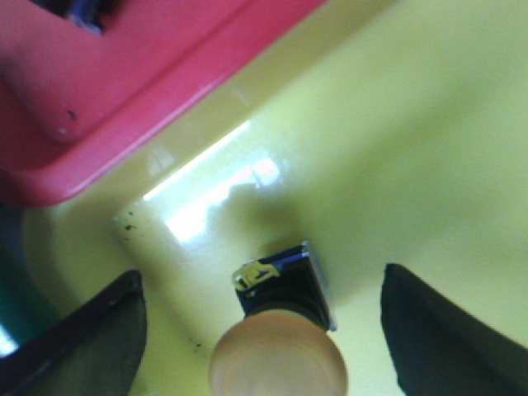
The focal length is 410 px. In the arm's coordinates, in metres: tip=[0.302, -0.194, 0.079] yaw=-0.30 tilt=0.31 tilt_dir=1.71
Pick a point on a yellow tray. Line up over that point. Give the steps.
Yellow tray: pixel (412, 124)
Spot straight below the gripper: (285, 259)
Error right in the picture ≈ 0.053 m
Error up in the picture ≈ 0.053 m
Picture right, in the arm's axes = (cos(yaw), sin(yaw)) = (cos(-0.30), sin(-0.30)) = (0.955, -0.296)
Picture up, in the arm's axes = (-sin(yaw), cos(yaw)) = (0.296, 0.955)
Move = error right × picture right + error up × picture up = 0.053 × (0.955, -0.296) + 0.053 × (0.296, 0.955) = (0.066, 0.035) m
New position = tip + move = (0.302, -0.194) + (0.066, 0.035) = (0.368, -0.159) m
Length of the move = √(0.066² + 0.035²) = 0.075 m
Lined up before the move (within 0.02 m)? 0.075 ≥ 0.02, so no
